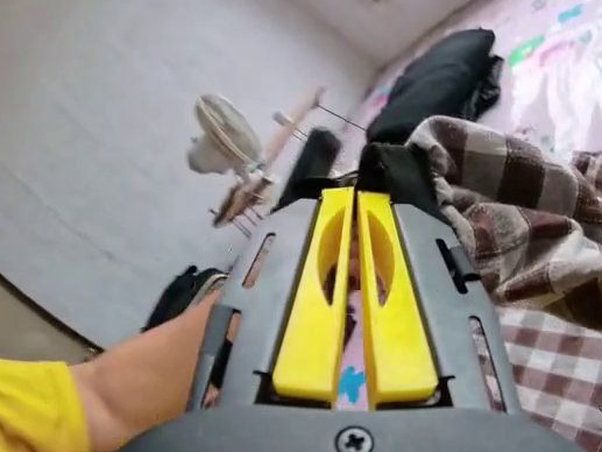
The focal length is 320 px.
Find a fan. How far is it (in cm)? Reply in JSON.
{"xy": [229, 141], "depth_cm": 88.3}
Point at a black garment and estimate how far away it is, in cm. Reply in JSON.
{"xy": [459, 75], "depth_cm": 88.0}
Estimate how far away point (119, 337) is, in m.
1.442
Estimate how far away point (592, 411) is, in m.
0.244
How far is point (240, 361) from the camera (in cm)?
6.0
